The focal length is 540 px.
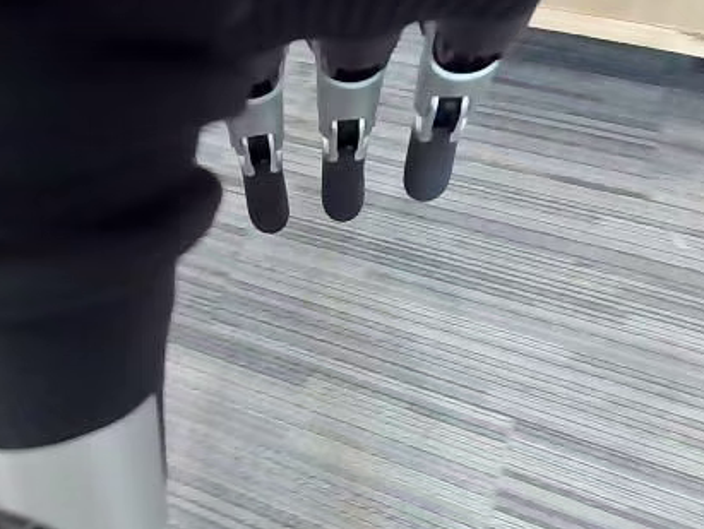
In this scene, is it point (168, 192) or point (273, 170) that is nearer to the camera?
point (168, 192)

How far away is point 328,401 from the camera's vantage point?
62.3 cm

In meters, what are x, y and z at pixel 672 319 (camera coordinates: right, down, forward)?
(0.380, 0.071, 0.722)

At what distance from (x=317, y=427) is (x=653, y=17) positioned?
2.091ft

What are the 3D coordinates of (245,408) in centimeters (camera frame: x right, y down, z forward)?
(-12.3, 16.8, 60.8)

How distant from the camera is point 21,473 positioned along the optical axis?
0.076 meters

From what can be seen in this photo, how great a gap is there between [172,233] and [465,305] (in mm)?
648

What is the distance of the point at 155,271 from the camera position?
68mm

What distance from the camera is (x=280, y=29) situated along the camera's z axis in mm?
76

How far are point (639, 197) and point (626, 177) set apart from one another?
0.033 m

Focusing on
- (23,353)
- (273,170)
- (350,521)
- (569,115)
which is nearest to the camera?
(23,353)

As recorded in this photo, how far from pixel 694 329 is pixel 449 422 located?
0.322m

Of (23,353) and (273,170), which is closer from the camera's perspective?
(23,353)

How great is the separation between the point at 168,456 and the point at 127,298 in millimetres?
581

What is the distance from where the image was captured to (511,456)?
2.042 feet

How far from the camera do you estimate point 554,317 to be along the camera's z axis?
2.299 feet

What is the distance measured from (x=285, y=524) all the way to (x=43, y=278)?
578mm

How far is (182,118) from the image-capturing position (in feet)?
0.207

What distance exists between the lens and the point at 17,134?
0.050m

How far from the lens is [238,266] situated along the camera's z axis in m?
0.683

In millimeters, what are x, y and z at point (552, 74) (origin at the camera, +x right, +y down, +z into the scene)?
(275, -262, 865)

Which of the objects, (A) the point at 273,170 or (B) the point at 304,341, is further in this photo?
(B) the point at 304,341

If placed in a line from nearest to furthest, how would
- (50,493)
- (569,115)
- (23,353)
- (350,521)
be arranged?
(23,353), (50,493), (350,521), (569,115)
